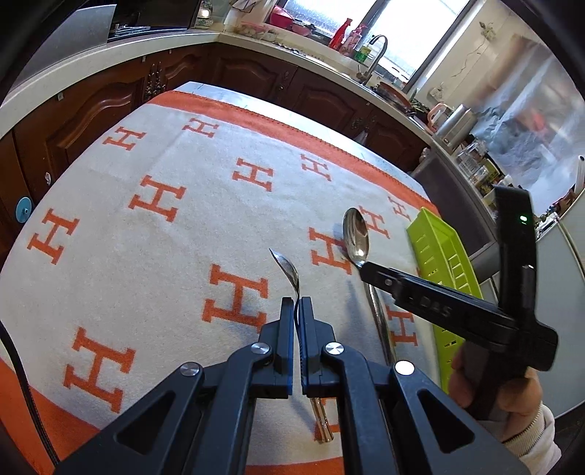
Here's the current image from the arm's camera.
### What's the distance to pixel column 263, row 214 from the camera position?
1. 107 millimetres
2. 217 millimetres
2.

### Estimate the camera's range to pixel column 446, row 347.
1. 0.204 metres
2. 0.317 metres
1.

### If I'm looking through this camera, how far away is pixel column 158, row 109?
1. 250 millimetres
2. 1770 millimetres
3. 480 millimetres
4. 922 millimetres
1.

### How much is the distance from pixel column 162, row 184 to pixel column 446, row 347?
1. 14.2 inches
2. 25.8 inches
1.

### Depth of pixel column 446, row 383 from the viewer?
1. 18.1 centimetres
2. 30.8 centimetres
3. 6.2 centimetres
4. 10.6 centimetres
1.

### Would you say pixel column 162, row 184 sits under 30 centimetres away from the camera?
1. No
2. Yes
2.

